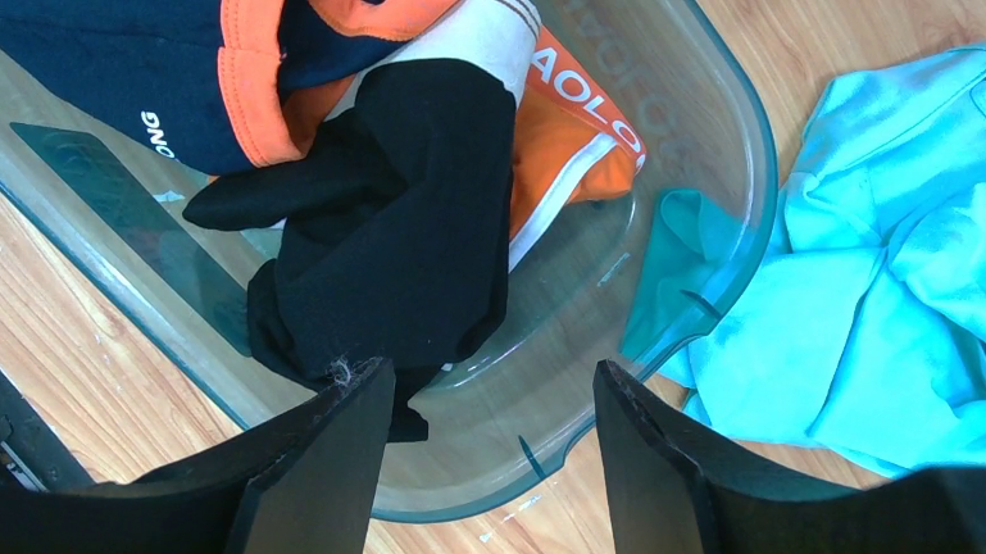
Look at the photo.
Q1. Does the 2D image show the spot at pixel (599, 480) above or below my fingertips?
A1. In the 2D image, the spot at pixel (599, 480) is below the fingertips.

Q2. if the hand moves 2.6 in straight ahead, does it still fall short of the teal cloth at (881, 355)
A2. yes

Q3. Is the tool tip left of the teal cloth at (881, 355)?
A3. yes

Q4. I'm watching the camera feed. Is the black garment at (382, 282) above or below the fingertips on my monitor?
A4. The black garment at (382, 282) appears above the fingertips in the photo.

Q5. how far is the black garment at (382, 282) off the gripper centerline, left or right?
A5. Around 1.7 in to the left.

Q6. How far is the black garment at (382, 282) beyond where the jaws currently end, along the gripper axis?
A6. Close to 2.2 in.

